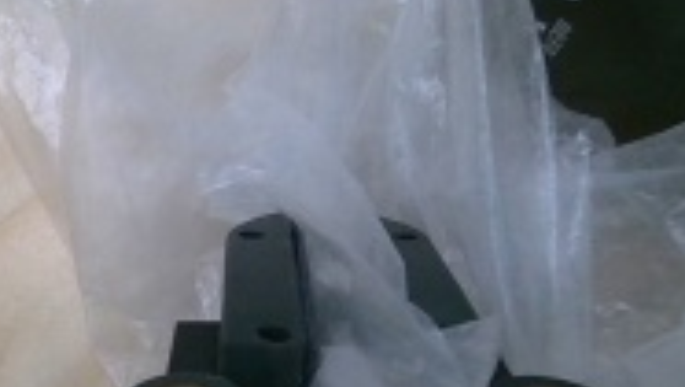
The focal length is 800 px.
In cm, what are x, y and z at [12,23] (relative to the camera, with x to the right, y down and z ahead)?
(-4.8, -2.5, 11.5)

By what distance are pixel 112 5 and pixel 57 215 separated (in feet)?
0.104

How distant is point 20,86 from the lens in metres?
0.112

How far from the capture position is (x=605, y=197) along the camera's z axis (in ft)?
0.346

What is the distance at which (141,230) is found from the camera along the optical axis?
0.355 ft

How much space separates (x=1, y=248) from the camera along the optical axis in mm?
121

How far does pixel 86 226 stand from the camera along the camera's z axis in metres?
0.107

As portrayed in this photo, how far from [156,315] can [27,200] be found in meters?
0.030

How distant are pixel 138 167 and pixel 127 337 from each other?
2.4cm

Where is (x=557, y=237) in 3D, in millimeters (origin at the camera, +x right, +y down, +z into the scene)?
(27, 6, 104)

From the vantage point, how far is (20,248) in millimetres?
120

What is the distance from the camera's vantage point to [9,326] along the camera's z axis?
118 mm

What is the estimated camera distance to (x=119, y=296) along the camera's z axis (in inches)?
4.18

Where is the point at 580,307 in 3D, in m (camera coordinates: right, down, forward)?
(0.029, 0.014, 0.102)

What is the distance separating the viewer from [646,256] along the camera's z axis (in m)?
0.104
